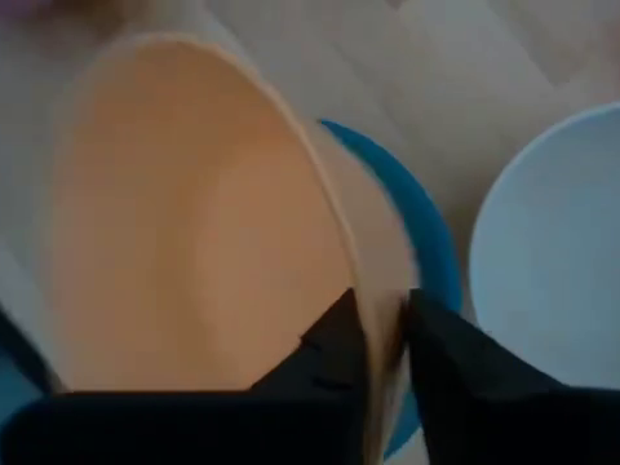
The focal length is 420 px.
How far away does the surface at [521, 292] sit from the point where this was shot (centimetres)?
24.1 cm.
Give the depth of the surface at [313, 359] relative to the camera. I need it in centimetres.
Roughly 6.8 cm.
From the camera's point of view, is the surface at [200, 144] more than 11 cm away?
yes
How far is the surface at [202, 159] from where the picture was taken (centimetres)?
It's roughly 16.3 cm from the lens.
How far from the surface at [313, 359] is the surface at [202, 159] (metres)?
roughly 0.114 m
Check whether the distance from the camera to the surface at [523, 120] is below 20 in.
yes
